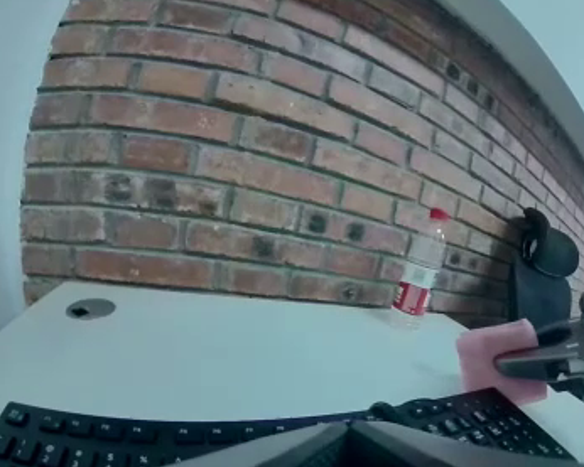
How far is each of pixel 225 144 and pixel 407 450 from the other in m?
0.435

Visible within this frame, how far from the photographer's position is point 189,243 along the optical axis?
0.414 m

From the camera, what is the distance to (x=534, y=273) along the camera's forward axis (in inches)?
18.26

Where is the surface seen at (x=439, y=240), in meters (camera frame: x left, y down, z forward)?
(-0.249, 0.002, 0.394)

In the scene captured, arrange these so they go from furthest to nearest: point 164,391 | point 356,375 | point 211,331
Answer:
1. point 211,331
2. point 356,375
3. point 164,391

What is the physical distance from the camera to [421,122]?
48.0cm

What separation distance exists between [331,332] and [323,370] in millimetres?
102

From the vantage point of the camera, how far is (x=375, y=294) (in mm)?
504

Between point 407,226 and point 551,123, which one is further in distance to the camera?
point 551,123

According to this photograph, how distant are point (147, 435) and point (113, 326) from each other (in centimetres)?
20.6

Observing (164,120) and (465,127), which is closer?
(164,120)

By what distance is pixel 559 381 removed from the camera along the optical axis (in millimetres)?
139

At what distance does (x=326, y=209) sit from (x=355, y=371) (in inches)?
11.29

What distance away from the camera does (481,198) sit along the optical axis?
1.780 feet

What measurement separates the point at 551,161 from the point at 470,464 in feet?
3.363

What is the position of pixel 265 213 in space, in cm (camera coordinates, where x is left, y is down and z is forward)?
(4.3, -3.4, 43.7)

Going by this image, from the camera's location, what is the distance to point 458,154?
0.510 meters

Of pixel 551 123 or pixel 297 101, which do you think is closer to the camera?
pixel 297 101

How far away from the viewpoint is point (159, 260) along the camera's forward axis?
0.405 meters

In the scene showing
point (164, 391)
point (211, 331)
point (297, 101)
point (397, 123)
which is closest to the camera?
point (164, 391)

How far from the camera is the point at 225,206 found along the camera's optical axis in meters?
0.421

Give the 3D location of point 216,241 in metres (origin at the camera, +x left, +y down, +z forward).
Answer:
(0.122, 0.011, 0.424)

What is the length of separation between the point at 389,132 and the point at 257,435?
20.11 inches
